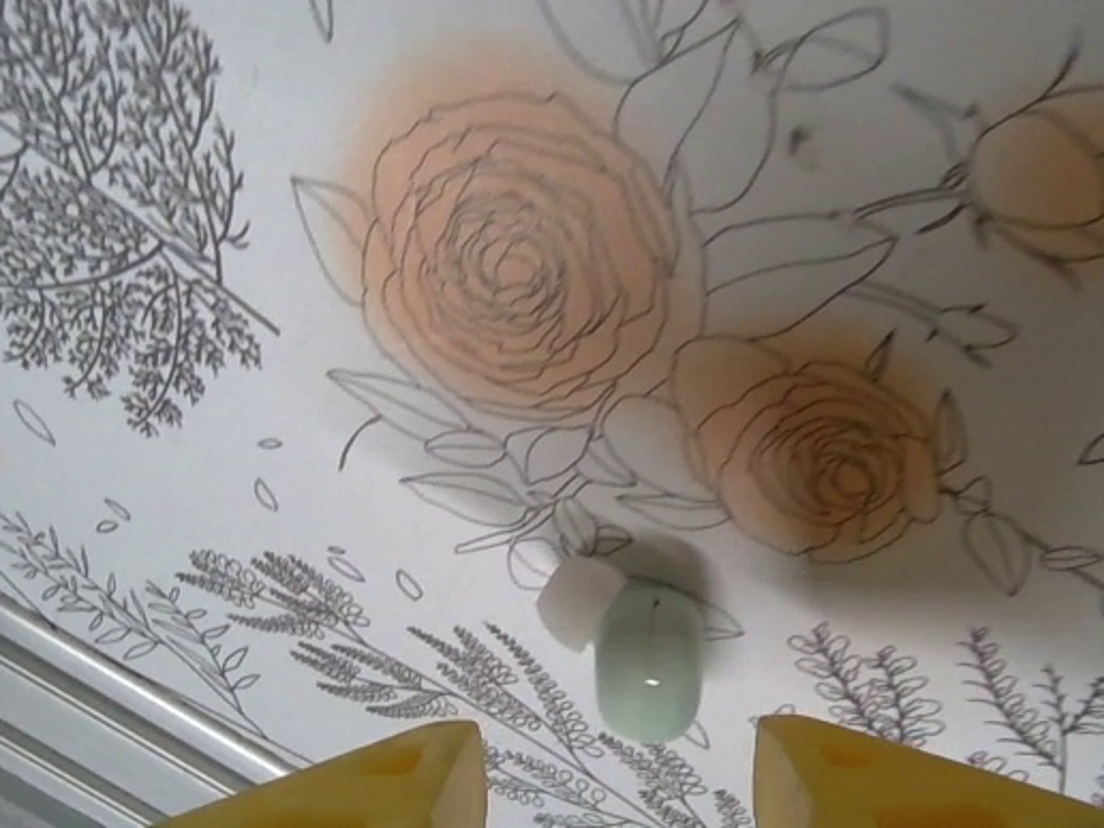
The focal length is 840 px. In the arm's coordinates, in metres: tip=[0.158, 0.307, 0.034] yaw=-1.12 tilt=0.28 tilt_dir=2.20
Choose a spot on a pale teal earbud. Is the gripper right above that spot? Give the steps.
Pale teal earbud: pixel (642, 625)
Where the gripper would land: (635, 708)
Error right in the picture ≈ -0.001 m
Error up in the picture ≈ 0.007 m
Picture right, in the arm's axes = (cos(yaw), sin(yaw)) = (cos(-1.12), sin(-1.12)) = (0.436, -0.900)
Picture up, in the arm's axes = (-sin(yaw), cos(yaw)) = (0.900, 0.436)
Move = error right × picture right + error up × picture up = -0.001 × (0.436, -0.900) + 0.007 × (0.900, 0.436) = (0.006, 0.004) m
New position = tip + move = (0.158, 0.307) + (0.006, 0.004) = (0.164, 0.311) m
Length of the move = √(0.006² + 0.004²) = 0.007 m
Lined up (within 0.02 m)? 0.007 < 0.02, so yes
